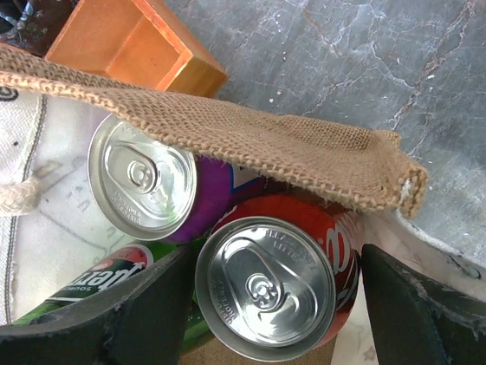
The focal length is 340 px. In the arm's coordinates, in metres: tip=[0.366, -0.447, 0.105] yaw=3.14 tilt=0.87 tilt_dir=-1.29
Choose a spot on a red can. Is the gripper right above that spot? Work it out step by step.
Red can: at (278, 266)
Where the gripper would land: (277, 251)
Gap right in the image ≈ 0.013 m
Gap up in the image ≈ 0.001 m
Image right, in the arm's axes = (cos(yaw), sin(yaw)) = (cos(3.14), sin(3.14)) = (-1.000, 0.002)
Image up, in the arm's axes = (-sin(yaw), cos(yaw)) = (-0.002, -1.000)
Move = gap right × image right + gap up × image up = 0.013 × (-1.000, 0.002) + 0.001 × (-0.002, -1.000) = (-0.013, -0.001) m
Target = tip + move = (0.366, -0.447) + (-0.013, -0.001) = (0.353, -0.448) m
Distance to move = √((-0.013)² + (-0.001)²) = 0.013 m
Lined up (within 0.02 m)? 0.013 < 0.02, so yes
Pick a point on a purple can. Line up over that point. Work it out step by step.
Purple can: at (158, 192)
Where the gripper would land: (277, 251)
Gap right in the image ≈ -0.039 m
Gap up in the image ≈ 0.026 m
Image right, in the arm's axes = (cos(yaw), sin(yaw)) = (cos(3.14), sin(3.14)) = (-1.000, 0.002)
Image up, in the arm's axes = (-sin(yaw), cos(yaw)) = (-0.002, -1.000)
Move = gap right × image right + gap up × image up = -0.039 × (-1.000, 0.002) + 0.026 × (-0.002, -1.000) = (0.039, -0.026) m
Target = tip + move = (0.366, -0.447) + (0.039, -0.026) = (0.405, -0.473) m
Distance to move = √(0.039² + (-0.026)²) = 0.047 m
Lined up already (within 0.02 m)? 0.047 ≥ 0.02, so no
